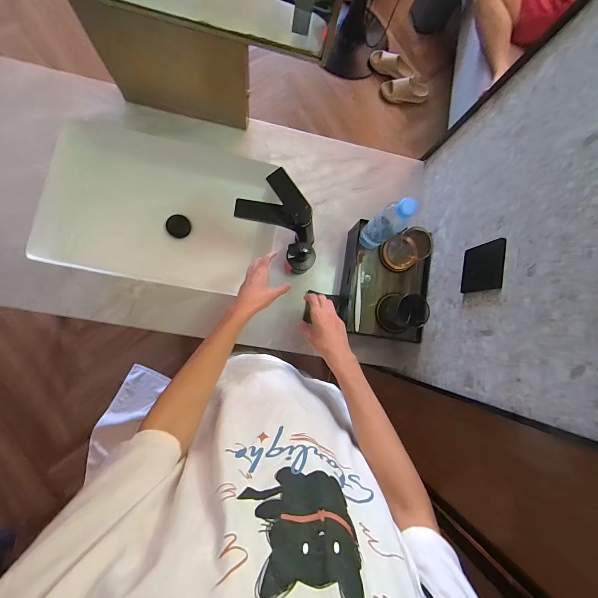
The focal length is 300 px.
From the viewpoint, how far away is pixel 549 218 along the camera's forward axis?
0.426m

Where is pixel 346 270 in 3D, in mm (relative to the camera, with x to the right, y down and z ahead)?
(117, -70, 733)

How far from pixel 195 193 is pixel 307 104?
1.303 meters

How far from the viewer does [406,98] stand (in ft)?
5.860

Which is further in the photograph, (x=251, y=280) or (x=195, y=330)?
(x=195, y=330)

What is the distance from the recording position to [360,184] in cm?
79.8

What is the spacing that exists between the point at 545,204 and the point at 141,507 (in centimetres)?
61.9

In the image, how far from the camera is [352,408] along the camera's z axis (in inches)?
19.55

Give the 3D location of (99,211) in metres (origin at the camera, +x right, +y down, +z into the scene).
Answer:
(-0.517, -0.227, 0.776)

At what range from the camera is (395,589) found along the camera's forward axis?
0.803 ft

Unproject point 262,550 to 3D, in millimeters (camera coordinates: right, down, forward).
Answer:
(-28, 195, 232)

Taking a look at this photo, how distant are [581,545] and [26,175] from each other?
4.237 ft

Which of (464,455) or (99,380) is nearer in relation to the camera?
(464,455)

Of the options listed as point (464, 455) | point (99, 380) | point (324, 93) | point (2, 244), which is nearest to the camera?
point (464, 455)

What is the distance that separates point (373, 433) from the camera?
0.458 meters

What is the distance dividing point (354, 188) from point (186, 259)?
0.508m

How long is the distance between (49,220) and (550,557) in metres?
1.239

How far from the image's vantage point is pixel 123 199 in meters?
0.795

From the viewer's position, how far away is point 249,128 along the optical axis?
2.496ft

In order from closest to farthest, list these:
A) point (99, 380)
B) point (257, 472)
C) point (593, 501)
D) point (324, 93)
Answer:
point (257, 472)
point (593, 501)
point (99, 380)
point (324, 93)

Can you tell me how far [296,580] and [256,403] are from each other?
265 mm

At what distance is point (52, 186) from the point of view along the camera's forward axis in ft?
2.319

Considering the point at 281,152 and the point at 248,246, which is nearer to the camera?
the point at 281,152
